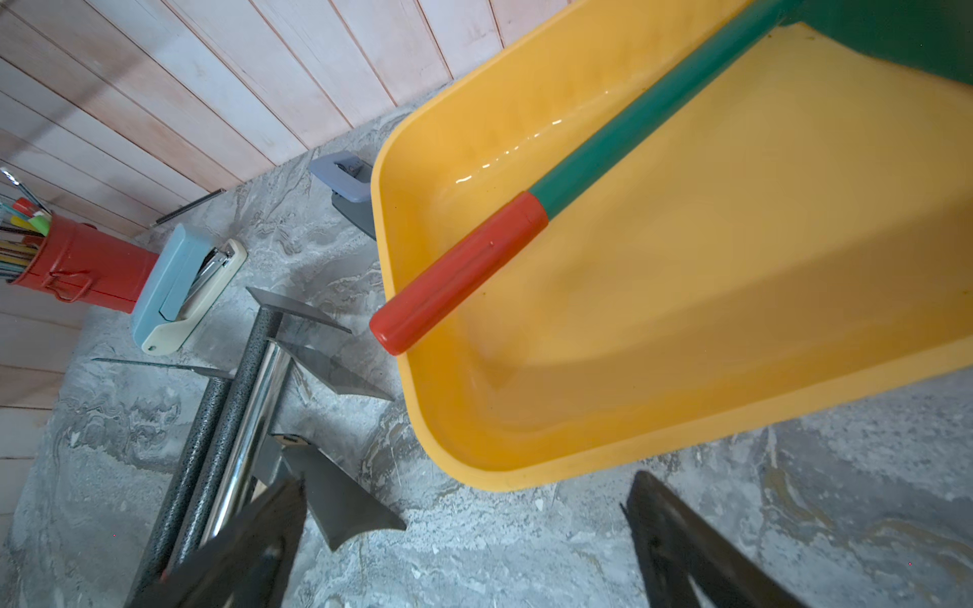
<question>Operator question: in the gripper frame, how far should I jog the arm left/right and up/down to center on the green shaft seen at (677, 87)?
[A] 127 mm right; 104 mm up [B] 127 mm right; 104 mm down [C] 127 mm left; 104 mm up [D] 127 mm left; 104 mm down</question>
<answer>[A] 127 mm right; 104 mm up</answer>
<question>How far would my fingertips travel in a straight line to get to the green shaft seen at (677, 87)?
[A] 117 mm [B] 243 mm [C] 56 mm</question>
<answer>[B] 243 mm</answer>
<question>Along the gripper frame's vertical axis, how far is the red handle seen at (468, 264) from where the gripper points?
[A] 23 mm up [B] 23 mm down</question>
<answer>[A] 23 mm up</answer>
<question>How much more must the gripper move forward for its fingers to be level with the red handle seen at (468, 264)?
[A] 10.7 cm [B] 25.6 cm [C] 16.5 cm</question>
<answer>[A] 10.7 cm</answer>
